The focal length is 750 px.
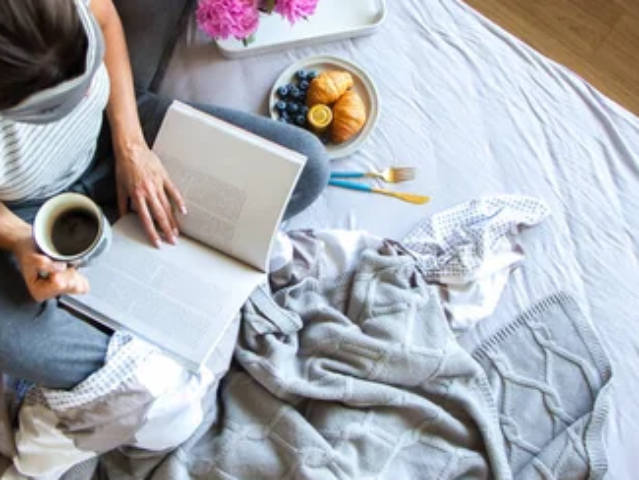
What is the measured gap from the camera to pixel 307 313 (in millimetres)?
1256

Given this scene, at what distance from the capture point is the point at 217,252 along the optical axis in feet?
3.90

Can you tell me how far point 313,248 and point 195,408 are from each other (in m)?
0.35

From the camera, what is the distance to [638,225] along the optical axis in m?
1.37

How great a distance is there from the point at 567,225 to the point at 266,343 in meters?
0.58

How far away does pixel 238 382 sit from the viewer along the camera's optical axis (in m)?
1.19

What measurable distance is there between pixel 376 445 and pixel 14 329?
0.55 metres

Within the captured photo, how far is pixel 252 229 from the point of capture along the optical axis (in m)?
1.16

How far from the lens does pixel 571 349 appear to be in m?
1.28

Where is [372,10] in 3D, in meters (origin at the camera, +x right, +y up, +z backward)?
(0.10, 0.45, -1.47)

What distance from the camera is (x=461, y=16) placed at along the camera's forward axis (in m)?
1.50

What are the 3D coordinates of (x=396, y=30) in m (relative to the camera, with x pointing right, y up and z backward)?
(0.15, 0.41, -1.47)

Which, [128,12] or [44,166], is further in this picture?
[128,12]

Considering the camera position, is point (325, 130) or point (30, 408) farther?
point (325, 130)

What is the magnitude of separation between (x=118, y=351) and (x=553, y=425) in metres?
0.69

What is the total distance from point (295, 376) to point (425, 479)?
24 cm

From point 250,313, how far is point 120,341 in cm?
21

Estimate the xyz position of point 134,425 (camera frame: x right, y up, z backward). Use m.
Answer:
(-0.25, -0.25, -1.03)

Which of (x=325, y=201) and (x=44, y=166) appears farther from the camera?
(x=325, y=201)

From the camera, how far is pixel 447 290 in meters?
1.30

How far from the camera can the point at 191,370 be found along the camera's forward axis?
1.09m
